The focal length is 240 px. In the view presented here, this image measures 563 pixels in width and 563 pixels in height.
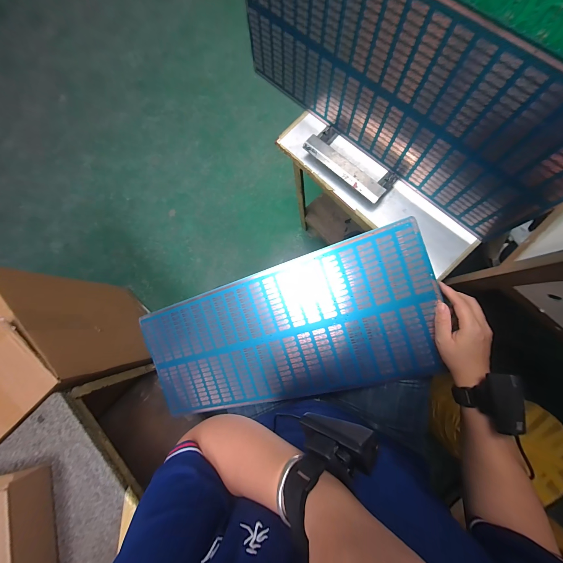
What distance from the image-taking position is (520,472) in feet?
1.00

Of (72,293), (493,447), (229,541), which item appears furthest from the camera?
(72,293)

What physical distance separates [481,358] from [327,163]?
1.434 ft

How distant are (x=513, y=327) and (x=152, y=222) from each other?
1644 mm

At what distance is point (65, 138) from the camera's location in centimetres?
118.9

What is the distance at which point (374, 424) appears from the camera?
0.45 meters

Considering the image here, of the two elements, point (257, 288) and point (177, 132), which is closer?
point (257, 288)

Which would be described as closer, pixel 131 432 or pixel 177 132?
pixel 131 432

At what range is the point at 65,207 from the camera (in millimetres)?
1221

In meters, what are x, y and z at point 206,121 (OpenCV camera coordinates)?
(-0.349, -0.739, 1.133)

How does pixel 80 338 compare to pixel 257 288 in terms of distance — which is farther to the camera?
pixel 80 338

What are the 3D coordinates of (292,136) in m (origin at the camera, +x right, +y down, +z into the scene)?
(0.025, -0.328, 0.555)

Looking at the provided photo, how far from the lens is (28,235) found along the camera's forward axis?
1208 millimetres

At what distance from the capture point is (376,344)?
42.1 centimetres

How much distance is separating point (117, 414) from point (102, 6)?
6.560 ft

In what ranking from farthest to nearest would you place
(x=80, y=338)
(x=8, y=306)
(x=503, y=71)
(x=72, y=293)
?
(x=72, y=293) → (x=80, y=338) → (x=8, y=306) → (x=503, y=71)

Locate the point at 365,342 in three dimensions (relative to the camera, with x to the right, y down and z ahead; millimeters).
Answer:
(147, 105, 427)

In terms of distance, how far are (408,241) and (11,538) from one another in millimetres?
878

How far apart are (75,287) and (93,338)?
223 millimetres

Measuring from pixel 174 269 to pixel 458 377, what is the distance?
3.403ft

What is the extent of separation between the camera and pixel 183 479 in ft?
0.81

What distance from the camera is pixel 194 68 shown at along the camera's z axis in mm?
1200

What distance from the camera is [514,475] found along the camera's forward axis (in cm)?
30.4
